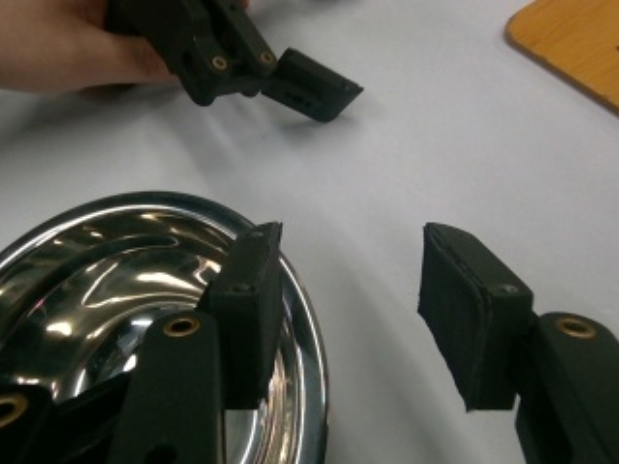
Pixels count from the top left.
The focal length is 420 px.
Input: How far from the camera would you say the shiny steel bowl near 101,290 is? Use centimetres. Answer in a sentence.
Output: The shiny steel bowl near 101,290 is at a depth of 15.9 centimeters.
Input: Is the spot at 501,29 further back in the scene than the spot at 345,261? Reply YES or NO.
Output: YES.
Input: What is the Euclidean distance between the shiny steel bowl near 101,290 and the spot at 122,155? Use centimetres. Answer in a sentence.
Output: The actual distance between the shiny steel bowl near 101,290 and the spot at 122,155 is close to 9.4 centimeters.
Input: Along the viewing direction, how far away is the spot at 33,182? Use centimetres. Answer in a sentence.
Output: The range from the camera to the spot at 33,182 is 23.3 centimeters.
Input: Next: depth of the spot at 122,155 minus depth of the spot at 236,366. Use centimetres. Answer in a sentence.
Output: From the camera, the spot at 122,155 is more distant than the spot at 236,366 by 15.1 centimeters.
